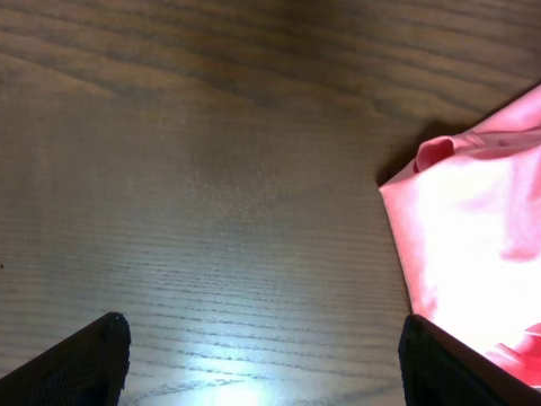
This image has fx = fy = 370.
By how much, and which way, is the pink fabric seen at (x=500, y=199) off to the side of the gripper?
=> right 15.2cm
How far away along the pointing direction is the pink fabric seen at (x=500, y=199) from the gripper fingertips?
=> roughly 13.6cm
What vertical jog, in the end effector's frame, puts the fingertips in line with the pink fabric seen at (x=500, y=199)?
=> down 2.5cm
